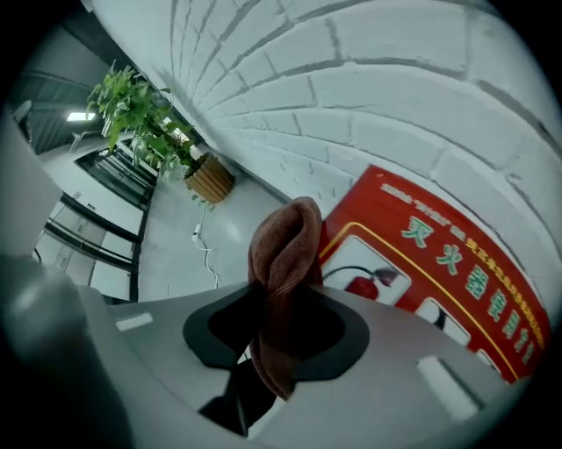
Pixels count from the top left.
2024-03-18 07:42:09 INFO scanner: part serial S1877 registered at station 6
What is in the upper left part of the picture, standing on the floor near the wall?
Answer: It is a leafy green potted plant.
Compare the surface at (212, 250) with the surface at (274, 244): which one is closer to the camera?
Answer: the surface at (274, 244)
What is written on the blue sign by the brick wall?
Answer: The sign is actually red, and it has Chinese characters on it.
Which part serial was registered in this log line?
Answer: Serial S1877
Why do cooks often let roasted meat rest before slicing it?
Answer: Resting helps the meat keep more of its juices when it is cut.
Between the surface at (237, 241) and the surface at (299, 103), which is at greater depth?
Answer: the surface at (237, 241)
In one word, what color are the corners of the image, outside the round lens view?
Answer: Black
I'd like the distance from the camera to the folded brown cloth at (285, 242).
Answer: 98mm
